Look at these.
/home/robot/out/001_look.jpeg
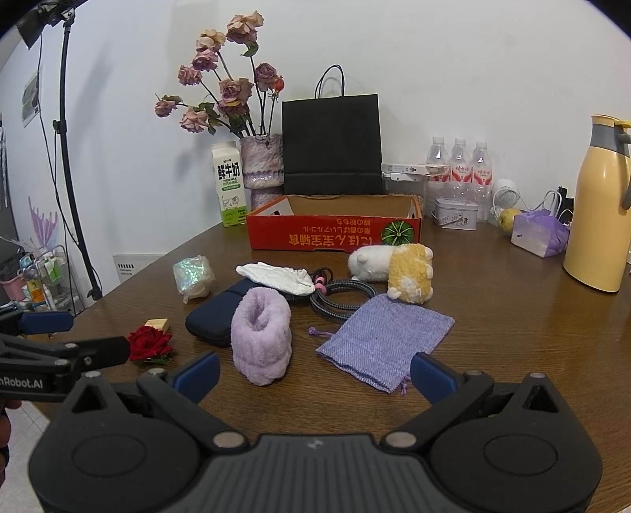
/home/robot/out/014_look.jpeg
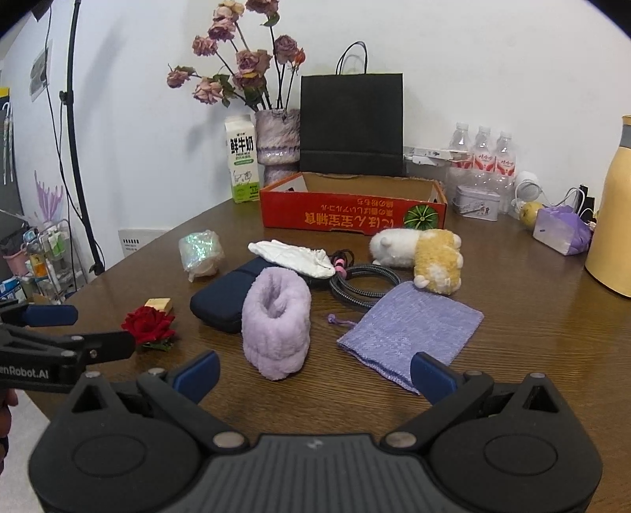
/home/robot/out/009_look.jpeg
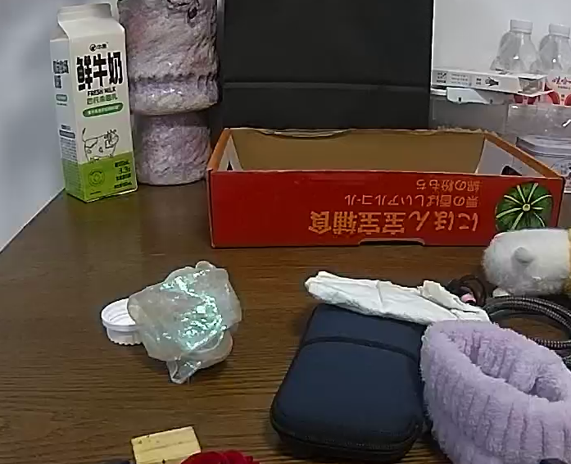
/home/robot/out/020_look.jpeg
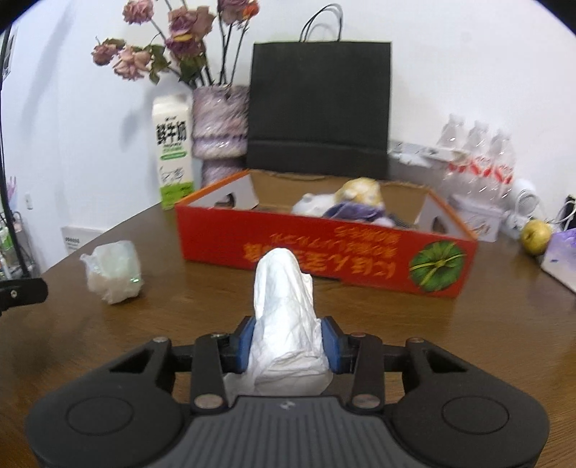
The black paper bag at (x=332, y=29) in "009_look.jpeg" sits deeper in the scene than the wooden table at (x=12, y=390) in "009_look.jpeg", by 36.9 centimeters.
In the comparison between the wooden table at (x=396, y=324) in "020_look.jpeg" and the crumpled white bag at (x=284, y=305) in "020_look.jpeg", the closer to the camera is the crumpled white bag.
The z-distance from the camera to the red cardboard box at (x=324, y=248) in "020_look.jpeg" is 25.4 centimeters.
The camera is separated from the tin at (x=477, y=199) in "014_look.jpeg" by 57.5 centimeters.
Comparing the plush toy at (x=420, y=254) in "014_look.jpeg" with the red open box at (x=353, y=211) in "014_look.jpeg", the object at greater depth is the red open box.
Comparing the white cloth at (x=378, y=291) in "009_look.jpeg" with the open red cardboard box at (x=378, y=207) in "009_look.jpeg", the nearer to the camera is the white cloth.
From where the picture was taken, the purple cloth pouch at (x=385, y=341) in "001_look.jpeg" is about 28.0 centimeters away.
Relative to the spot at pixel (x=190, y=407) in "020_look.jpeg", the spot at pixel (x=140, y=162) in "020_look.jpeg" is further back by 58.9 centimeters.
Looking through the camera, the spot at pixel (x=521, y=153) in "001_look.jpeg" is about 61.5 centimeters away.
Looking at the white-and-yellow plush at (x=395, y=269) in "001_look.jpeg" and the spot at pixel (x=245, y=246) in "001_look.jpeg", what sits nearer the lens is the white-and-yellow plush at (x=395, y=269) in "001_look.jpeg".
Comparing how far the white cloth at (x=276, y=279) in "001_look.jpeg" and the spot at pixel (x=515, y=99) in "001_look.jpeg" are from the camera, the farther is the spot at pixel (x=515, y=99) in "001_look.jpeg".
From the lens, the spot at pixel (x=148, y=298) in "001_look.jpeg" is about 42.0 centimeters away.
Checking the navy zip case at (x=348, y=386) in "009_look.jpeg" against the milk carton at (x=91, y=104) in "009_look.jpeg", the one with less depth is the navy zip case.
